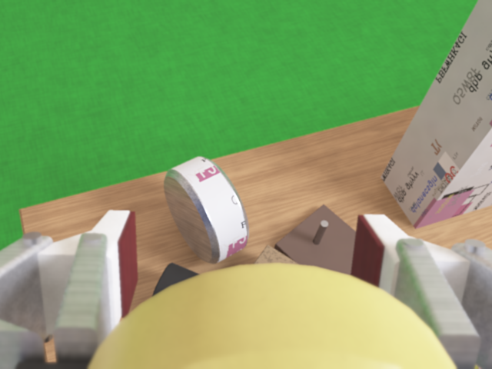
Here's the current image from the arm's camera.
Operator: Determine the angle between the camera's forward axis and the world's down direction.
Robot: 36°.
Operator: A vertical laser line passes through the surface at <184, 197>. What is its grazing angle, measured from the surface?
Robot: 0°.
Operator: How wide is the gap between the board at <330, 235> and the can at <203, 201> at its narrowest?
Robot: 1.3 inches.
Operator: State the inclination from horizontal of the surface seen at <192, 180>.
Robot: 8°.
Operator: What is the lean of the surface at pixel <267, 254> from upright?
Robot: 90°.
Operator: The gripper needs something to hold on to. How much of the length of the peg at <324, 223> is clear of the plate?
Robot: 1.2 inches.
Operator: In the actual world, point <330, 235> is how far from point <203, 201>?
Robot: 5.4 inches.
